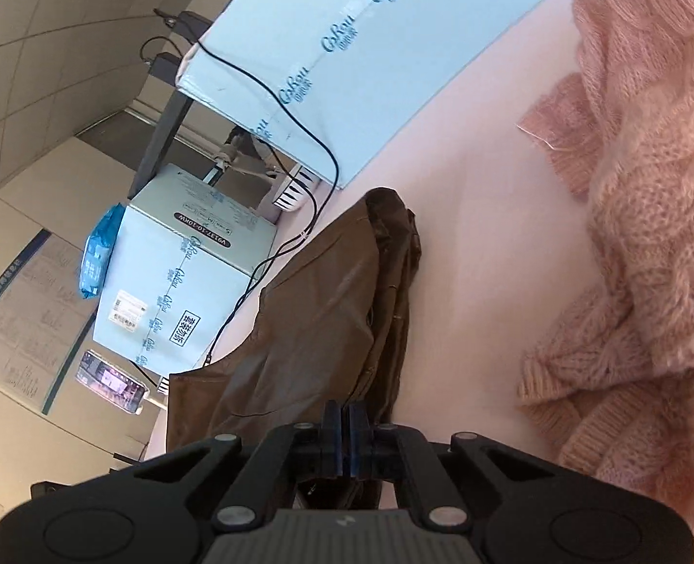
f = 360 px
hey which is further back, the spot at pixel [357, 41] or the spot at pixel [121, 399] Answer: The spot at pixel [121, 399] is the farther one.
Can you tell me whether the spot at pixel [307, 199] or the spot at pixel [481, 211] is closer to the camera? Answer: The spot at pixel [481, 211] is nearer the lens.
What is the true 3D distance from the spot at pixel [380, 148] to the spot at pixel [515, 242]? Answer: About 13.0 in.
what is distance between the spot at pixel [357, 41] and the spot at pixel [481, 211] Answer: About 11.8 in apart.
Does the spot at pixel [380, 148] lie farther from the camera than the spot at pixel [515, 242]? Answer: Yep
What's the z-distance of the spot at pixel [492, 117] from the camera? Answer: Depth: 10.5 in.
